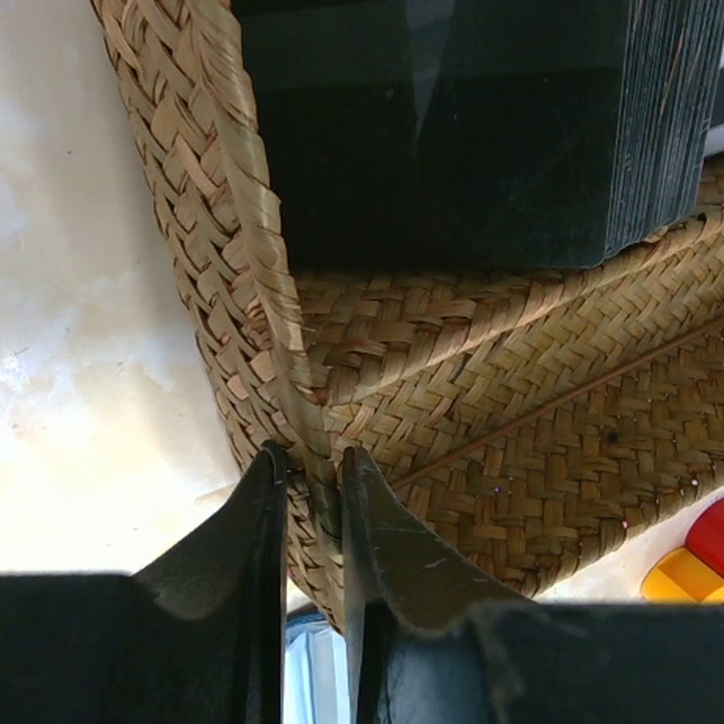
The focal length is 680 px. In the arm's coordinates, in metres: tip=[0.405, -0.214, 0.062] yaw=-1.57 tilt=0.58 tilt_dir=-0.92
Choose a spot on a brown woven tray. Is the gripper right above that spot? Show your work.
Brown woven tray: pixel (560, 398)
Spot straight below the gripper: (239, 372)
Offset right in the image ≈ 0.111 m
Offset up in the image ≈ -0.032 m
Image right, in the arm's axes = (cos(yaw), sin(yaw)) = (cos(-1.57), sin(-1.57)) = (0.001, -1.000)
Image up, in the arm's axes = (-sin(yaw), cos(yaw)) = (1.000, 0.001)
Move = offset right × image right + offset up × image up = 0.111 × (0.001, -1.000) + (-0.032) × (1.000, 0.001) = (-0.032, -0.111) m
Target = tip + move = (0.405, -0.214) + (-0.032, -0.111) = (0.373, -0.325) m
Distance to move = √((-0.032)² + (-0.111)²) = 0.116 m
Lined up (within 0.02 m)? 0.116 ≥ 0.02, so no
